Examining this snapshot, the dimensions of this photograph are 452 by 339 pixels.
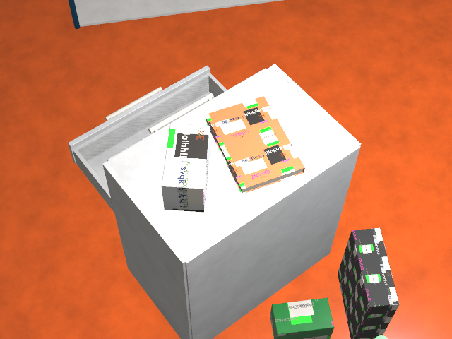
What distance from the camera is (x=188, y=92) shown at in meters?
1.60

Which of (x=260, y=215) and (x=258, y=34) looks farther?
(x=258, y=34)

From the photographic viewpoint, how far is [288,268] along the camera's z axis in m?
1.49

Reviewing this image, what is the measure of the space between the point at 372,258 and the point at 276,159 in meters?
0.32

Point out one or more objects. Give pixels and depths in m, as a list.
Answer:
- box [302, 320]: 1.447 m

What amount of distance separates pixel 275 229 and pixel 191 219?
0.605 feet

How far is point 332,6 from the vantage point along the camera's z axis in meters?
2.07

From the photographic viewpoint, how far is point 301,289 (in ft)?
5.11

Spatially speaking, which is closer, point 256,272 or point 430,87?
point 256,272

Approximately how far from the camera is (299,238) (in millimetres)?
1397

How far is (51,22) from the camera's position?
202.3cm

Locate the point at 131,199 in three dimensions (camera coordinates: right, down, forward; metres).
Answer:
(-0.162, 0.052, 1.193)

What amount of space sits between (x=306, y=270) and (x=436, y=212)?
1.180 ft

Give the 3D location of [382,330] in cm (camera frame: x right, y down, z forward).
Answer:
(32.2, 33.1, 143.2)

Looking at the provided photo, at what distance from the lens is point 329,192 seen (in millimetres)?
1324

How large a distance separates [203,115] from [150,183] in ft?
0.58

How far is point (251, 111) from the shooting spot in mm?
1283

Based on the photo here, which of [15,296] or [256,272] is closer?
[256,272]
